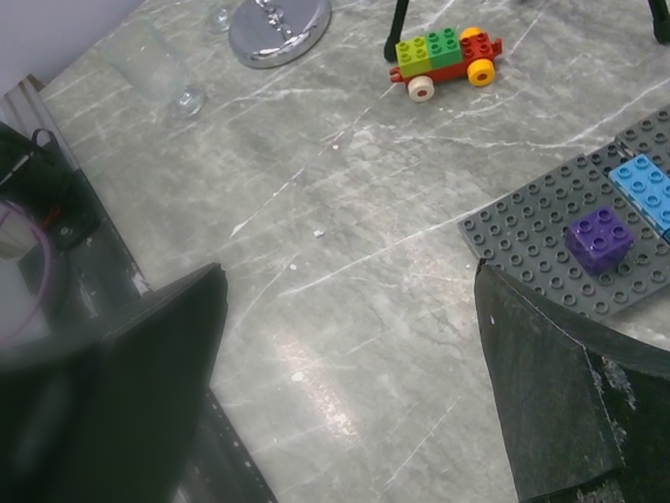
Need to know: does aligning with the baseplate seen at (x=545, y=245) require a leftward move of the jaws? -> No
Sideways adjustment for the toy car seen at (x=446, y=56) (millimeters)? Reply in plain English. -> Laterally, the toy car seen at (x=446, y=56) lies away from the gripper tips by 84 mm to the right.
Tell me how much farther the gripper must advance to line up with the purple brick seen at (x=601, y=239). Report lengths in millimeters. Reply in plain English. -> The remaining forward travel before the fingers are even with the purple brick seen at (x=601, y=239) is 120 mm.
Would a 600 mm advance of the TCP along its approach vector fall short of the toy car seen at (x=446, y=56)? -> No
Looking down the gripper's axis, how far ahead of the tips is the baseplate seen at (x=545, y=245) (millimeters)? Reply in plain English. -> The approach-axis offset between the TCP and the baseplate seen at (x=545, y=245) is 146 mm.
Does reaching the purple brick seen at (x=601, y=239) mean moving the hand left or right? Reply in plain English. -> To reach the purple brick seen at (x=601, y=239), the hand has to go right.
